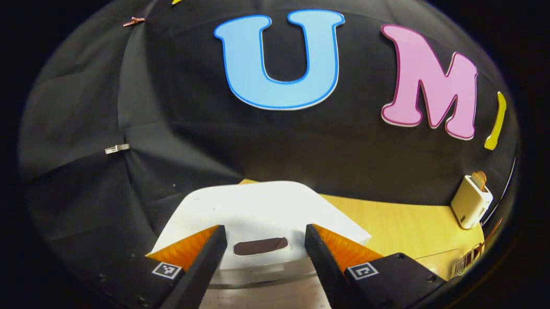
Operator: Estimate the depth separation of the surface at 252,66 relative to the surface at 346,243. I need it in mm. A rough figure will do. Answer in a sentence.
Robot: Relative to the surface at 346,243, the surface at 252,66 is further back by 264 millimeters.
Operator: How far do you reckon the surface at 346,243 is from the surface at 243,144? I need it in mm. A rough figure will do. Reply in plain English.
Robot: Straight-line distance, the surface at 346,243 to the surface at 243,144: 463 millimeters.
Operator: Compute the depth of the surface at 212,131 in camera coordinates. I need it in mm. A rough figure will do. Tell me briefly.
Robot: The surface at 212,131 is at a depth of 520 millimeters.
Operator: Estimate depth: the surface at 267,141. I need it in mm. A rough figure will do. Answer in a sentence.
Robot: Seen from the camera, the surface at 267,141 lies at a depth of 485 millimeters.
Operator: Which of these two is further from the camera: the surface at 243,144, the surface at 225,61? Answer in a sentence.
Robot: Of the pair the surface at 243,144 and the surface at 225,61, the one farther out is the surface at 243,144.
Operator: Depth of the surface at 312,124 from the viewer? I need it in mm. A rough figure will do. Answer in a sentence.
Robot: The surface at 312,124 lies at roughly 406 millimeters from the camera.
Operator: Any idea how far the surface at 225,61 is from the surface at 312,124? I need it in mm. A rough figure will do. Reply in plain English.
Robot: Straight-line distance, the surface at 225,61 to the surface at 312,124: 305 millimeters.
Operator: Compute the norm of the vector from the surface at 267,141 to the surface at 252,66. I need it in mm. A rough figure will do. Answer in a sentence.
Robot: The surface at 267,141 and the surface at 252,66 sit about 242 millimeters from each other.
